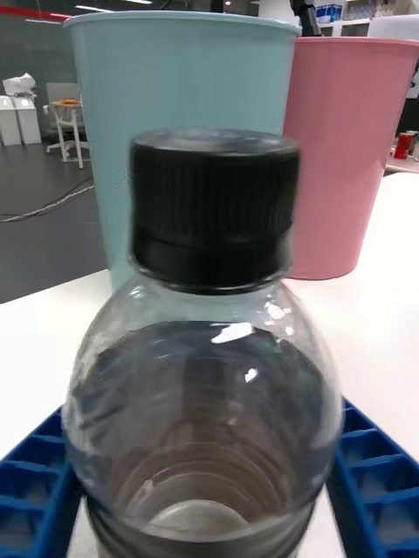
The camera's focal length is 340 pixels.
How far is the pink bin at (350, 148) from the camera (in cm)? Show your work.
Physical span: about 22.2 cm
Opposite edges: (326, 279), (358, 37)
Apparent span = sqrt((358 - 326)^2 + (279 - 37)^2) = 244 px
Depth = focal length * physical span / apparent span = 340 * 22.2 / 244 = 30.9 cm
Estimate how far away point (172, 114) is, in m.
0.202
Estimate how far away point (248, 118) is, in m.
0.213
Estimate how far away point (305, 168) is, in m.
0.317
